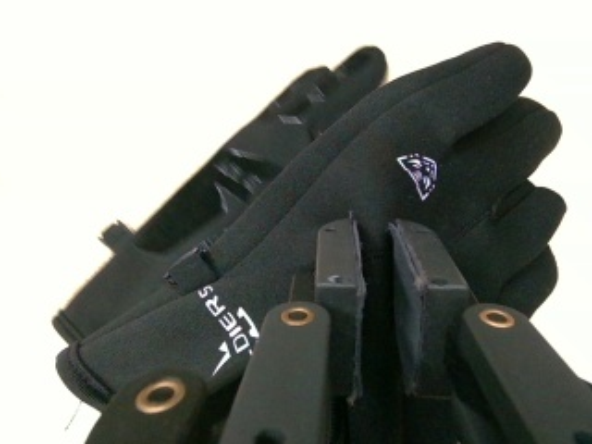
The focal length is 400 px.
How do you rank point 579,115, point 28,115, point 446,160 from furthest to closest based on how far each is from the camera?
point 28,115, point 579,115, point 446,160

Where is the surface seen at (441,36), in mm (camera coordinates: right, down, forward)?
(91, -116, 242)

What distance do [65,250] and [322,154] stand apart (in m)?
0.171

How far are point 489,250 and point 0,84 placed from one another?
312 millimetres

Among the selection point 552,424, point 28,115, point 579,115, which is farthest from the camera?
point 28,115

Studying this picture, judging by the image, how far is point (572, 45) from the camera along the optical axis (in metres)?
0.225

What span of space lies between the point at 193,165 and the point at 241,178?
35mm

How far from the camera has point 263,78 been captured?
0.248 m

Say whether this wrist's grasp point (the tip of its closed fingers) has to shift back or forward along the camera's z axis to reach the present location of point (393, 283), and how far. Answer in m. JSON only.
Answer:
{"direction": "back", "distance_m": 0.020}

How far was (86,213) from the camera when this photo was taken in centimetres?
22.5

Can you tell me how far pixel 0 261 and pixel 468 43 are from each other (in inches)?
11.34

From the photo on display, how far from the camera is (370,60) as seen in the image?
0.224 metres

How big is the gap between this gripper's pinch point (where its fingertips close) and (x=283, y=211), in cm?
2.7

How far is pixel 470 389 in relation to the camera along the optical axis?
0.200 ft

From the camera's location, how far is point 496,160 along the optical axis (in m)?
0.121

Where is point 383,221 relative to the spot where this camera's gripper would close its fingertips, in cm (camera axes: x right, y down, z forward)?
(0.2, -0.7, -1.8)

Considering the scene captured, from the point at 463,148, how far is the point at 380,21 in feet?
0.587

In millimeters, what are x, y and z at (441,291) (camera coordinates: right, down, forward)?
(26, 12, 70)

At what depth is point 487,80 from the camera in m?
0.112

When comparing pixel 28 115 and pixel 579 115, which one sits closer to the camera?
pixel 579 115

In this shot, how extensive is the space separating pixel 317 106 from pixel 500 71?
0.369 feet

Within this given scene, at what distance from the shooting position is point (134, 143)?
0.790 feet

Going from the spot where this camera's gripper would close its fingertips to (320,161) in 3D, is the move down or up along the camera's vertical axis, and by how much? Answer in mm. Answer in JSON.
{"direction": "up", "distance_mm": 22}

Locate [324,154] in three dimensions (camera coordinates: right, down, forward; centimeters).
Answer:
(0.8, -1.8, 10.5)

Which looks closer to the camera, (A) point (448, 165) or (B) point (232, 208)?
(A) point (448, 165)

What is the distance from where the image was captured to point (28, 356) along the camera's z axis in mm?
196

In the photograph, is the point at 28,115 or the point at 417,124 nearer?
the point at 417,124
